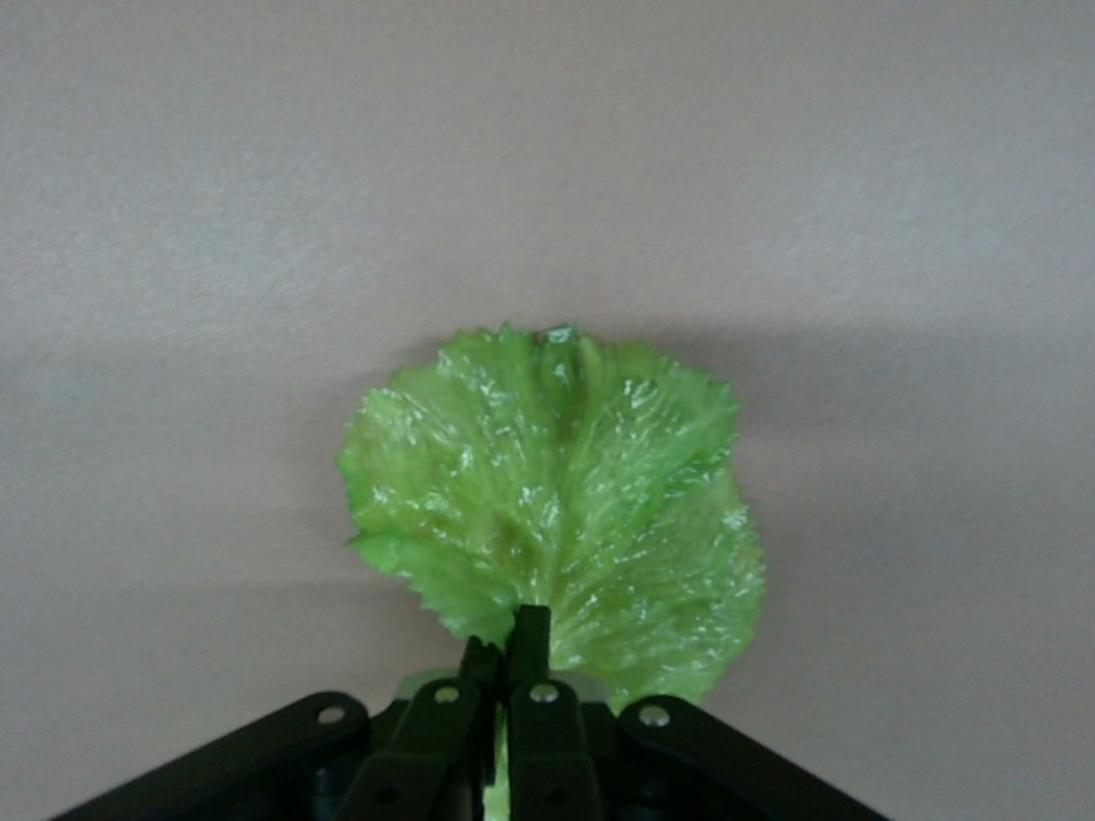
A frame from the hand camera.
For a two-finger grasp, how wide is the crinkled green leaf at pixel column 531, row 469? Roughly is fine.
approx. 8 centimetres
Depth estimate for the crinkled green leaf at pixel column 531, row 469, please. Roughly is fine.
approx. 15 centimetres
